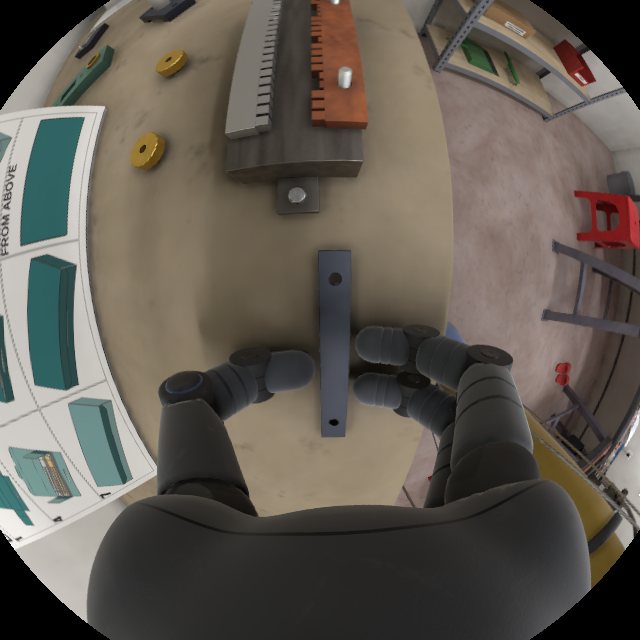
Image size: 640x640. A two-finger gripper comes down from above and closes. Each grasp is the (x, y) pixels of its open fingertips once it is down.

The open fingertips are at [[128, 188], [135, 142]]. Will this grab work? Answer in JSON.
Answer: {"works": false, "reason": "misses"}

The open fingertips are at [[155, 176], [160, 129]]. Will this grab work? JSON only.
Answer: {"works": true}

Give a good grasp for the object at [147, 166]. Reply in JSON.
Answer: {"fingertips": [[137, 183], [171, 125]]}

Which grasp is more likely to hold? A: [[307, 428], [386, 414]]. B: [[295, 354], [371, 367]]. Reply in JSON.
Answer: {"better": "B", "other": "off_balance"}

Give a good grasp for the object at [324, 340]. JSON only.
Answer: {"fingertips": [[302, 356], [365, 356]]}

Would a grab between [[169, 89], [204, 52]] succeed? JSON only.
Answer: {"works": false, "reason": "slips"}

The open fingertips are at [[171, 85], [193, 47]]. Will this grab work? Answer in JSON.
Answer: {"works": true}

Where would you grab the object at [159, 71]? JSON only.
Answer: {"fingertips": [[153, 85], [199, 49]]}

